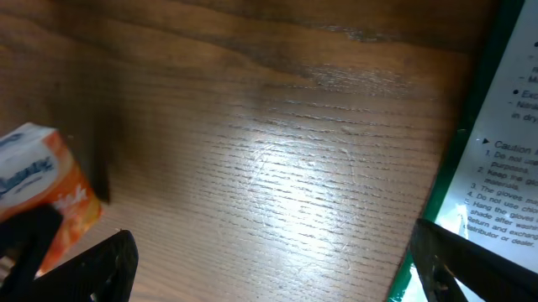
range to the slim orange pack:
14.4 cm
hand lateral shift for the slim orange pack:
left by 12.0 cm
